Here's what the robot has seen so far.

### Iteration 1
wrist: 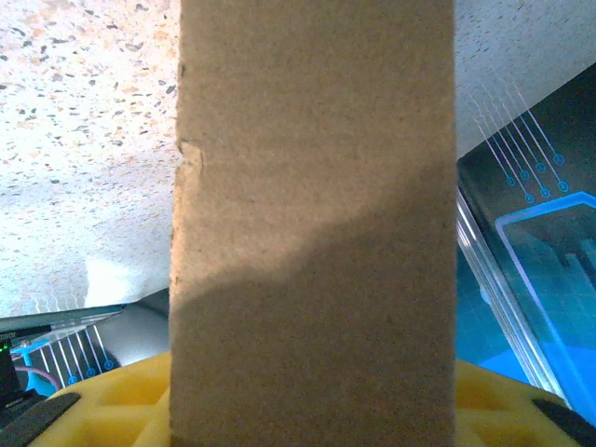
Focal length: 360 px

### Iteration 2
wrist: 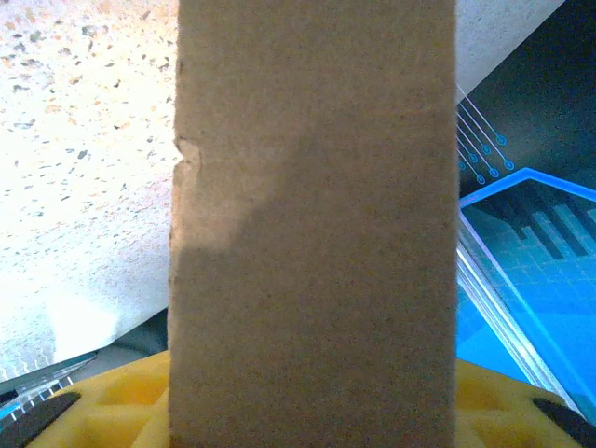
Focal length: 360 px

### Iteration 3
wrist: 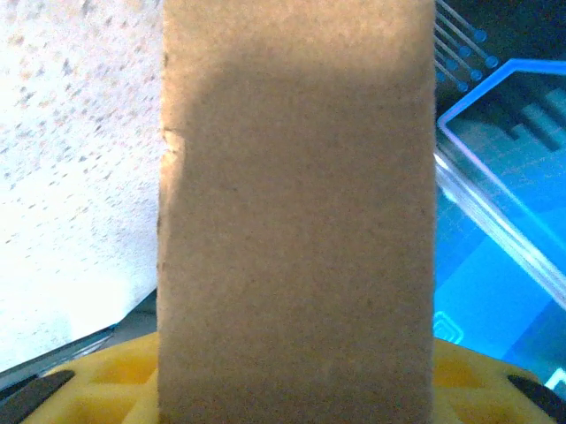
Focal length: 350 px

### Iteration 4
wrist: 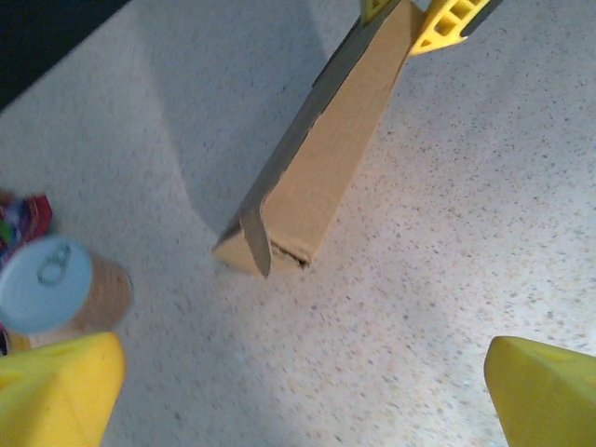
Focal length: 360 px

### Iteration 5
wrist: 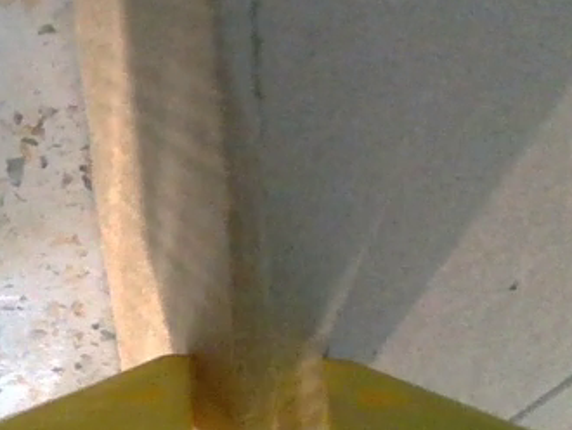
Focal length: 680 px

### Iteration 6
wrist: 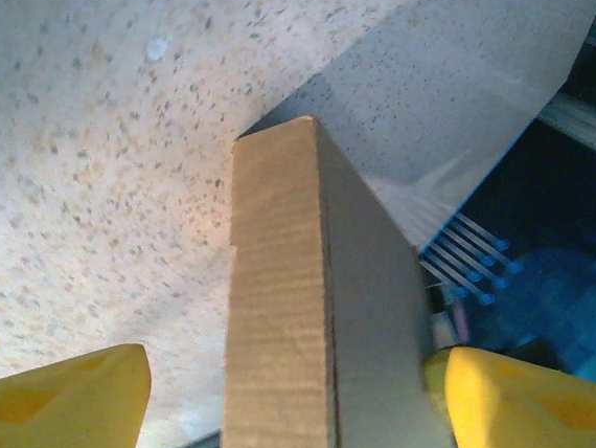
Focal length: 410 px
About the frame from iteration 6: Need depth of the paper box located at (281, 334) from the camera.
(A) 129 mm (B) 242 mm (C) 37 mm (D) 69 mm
(A)
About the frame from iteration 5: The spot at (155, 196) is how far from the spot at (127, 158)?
7 mm.
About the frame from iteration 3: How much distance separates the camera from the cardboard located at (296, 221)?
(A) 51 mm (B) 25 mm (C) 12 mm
(A)
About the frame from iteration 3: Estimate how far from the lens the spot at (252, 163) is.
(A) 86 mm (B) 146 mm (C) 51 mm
(C)
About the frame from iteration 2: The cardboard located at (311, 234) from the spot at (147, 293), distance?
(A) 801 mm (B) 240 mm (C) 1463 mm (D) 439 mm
(D)
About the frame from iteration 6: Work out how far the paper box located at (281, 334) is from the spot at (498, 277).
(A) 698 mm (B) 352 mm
(A)
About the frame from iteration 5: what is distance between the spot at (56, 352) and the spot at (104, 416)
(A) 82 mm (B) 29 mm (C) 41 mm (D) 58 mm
(C)
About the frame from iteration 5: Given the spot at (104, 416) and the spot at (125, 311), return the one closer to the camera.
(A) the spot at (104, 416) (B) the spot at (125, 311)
(A)
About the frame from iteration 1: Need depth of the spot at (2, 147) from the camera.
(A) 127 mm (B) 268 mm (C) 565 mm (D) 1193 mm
(A)
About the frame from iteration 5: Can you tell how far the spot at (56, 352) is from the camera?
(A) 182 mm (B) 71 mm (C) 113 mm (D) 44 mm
(C)
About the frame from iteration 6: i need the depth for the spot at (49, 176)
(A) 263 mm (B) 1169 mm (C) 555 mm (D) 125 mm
(D)
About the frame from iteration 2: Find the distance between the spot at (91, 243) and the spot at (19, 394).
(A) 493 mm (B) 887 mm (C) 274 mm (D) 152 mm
(A)
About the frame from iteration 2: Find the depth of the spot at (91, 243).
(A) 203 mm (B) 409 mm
(A)
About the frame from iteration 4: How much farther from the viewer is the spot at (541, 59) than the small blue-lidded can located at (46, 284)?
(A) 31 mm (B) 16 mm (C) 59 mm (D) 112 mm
(D)
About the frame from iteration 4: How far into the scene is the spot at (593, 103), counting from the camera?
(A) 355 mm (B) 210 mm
(A)
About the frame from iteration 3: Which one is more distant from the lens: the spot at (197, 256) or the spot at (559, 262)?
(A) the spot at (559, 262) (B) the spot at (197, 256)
(A)
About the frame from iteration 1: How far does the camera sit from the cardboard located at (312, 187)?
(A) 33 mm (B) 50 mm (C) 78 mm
(B)
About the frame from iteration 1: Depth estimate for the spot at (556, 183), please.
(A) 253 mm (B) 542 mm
(B)
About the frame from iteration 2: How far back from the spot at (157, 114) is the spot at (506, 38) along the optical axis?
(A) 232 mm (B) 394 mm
(A)
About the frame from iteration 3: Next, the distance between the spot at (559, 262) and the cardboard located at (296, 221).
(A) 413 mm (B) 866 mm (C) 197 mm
(B)
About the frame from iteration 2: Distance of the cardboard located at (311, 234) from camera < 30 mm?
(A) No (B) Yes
(A)
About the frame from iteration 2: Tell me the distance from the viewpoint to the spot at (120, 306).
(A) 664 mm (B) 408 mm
(B)
